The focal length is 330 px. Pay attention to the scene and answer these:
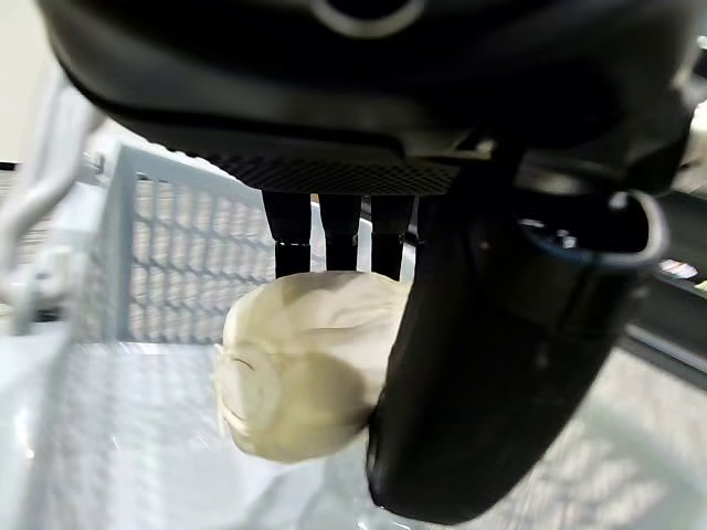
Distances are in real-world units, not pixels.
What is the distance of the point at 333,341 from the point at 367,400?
0.019 m

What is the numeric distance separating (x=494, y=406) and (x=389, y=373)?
24 millimetres

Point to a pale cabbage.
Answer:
(297, 366)

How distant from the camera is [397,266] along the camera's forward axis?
165 mm

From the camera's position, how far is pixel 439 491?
0.255ft

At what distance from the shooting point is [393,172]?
0.072 meters

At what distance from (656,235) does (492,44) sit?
3.4 cm

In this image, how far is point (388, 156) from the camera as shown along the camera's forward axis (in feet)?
0.200

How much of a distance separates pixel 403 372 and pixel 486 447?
0.022 m

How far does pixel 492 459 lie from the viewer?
0.069 metres

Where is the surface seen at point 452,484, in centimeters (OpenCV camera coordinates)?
(1.8, 4.6, 7.5)

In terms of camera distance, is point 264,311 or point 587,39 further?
point 264,311

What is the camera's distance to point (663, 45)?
0.135 ft

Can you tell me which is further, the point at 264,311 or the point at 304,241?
the point at 304,241

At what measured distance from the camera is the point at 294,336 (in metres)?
0.100

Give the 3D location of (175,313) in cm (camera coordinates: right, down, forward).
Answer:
(-18.2, 3.2, 31.5)

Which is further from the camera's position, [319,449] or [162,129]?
[319,449]

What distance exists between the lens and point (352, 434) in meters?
0.097
